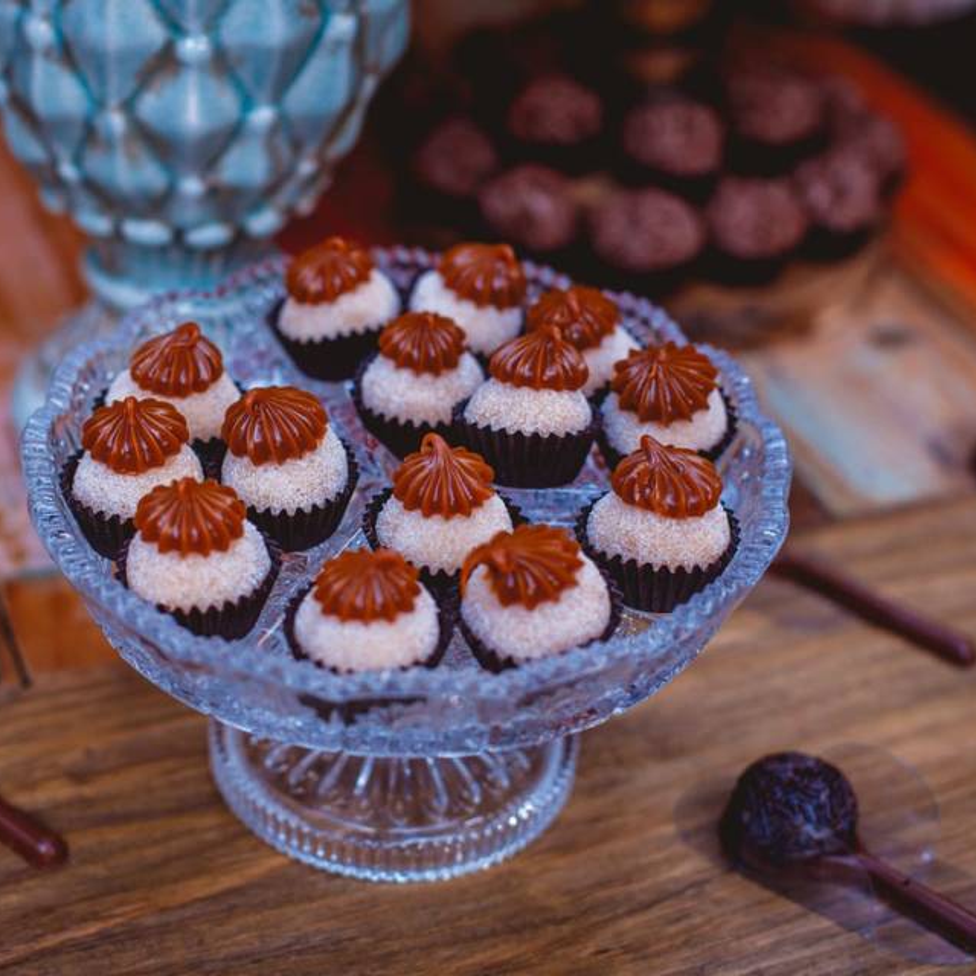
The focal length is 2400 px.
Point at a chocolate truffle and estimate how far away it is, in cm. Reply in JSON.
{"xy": [659, 526], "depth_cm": 60.3}
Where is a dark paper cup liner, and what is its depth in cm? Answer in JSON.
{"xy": [656, 577], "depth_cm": 60.9}
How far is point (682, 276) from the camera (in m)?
0.813
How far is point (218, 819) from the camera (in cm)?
65.6
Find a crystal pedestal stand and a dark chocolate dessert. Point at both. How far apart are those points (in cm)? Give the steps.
Crystal pedestal stand: pixel (392, 802), depth ~ 65.9 cm
Dark chocolate dessert: pixel (789, 812), depth ~ 63.1 cm
Offset in the image plane ~ 10.4 cm
Depth offset = 65.9 - 63.1 = 2.8 cm
Distance = sqrt(offset in the image plane**2 + depth offset**2) = sqrt(10.4**2 + 2.8**2) = 10.8 cm
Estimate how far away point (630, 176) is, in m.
0.827
